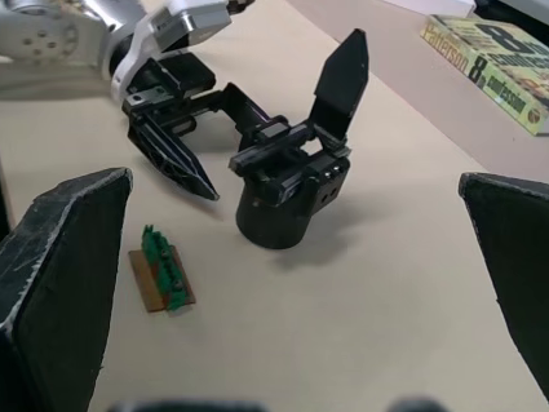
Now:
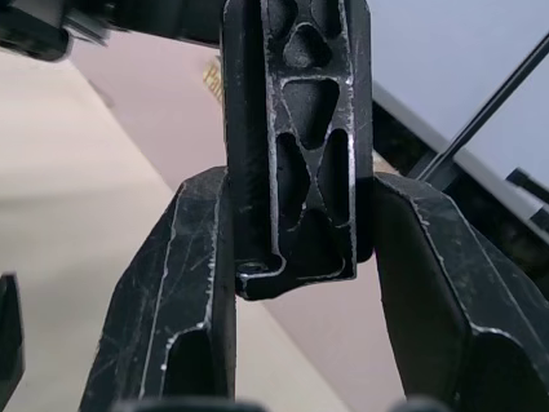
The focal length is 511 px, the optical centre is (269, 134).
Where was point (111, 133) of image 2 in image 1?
hidden
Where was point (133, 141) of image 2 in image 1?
[380, 78]
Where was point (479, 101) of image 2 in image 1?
out of view
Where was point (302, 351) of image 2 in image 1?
hidden
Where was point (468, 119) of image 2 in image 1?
out of view
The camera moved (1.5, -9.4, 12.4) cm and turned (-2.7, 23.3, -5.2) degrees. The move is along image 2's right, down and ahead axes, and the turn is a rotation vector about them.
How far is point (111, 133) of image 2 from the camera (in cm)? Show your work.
Same point in image 1: hidden, so can't triangulate
Depth by eye ≈ 43.5 cm
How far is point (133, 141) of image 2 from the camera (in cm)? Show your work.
Same point in image 1: (380, 78)
Lens distortion: small
Corrected for the turn = (380, 78) rotated by (2.7, -23.3, 5.2) degrees = (175, 54)
Disparity in y = 54 - 141 = -87 px
Pixels from centre = 54 - 134 = -80 px
Depth = (focal length · move down - pixels from centre · move ahead) / disparity = (511 · (-9.4) - (-80) · 12.4) / (-87) = (-4803.4 - (-992)) / (-87) = -3811.4 / (-87) = 43.8 cm
